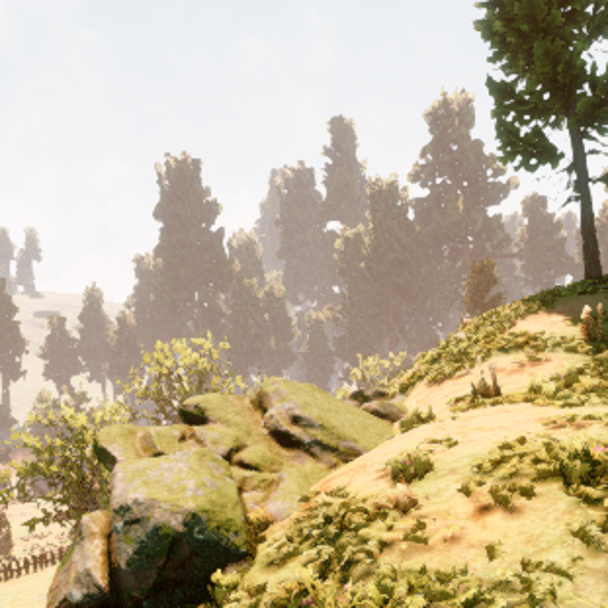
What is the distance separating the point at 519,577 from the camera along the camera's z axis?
15.2 feet

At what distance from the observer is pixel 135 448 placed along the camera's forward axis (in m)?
8.74

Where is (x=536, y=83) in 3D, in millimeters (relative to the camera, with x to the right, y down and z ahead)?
(6673, -6160, 19612)

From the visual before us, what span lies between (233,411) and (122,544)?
14.7ft

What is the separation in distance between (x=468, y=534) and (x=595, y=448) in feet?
5.23

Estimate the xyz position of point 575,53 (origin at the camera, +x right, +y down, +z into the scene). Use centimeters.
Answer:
(730, -655, 1851)

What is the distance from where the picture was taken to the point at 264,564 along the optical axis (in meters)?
6.34

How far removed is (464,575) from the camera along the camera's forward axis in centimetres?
490

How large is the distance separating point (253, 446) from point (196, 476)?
2.59m

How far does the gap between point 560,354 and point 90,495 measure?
77.6ft

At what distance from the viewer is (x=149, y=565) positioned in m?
6.21

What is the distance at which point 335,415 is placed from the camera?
11.2 m

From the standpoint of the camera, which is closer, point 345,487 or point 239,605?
point 239,605

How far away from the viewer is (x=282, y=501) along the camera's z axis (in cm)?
770

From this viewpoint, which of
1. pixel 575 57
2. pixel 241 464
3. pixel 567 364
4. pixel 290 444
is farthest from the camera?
pixel 575 57

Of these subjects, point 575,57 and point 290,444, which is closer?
point 290,444

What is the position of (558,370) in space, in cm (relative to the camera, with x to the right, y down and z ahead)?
(526, 149, 1320)

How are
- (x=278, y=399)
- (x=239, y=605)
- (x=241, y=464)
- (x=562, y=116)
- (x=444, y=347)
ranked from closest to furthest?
(x=239, y=605) < (x=241, y=464) < (x=278, y=399) < (x=444, y=347) < (x=562, y=116)

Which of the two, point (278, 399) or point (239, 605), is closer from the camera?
point (239, 605)

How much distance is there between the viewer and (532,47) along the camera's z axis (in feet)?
66.6

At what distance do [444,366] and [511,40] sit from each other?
33.8 feet

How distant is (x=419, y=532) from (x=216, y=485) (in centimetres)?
264

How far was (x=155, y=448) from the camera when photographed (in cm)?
867
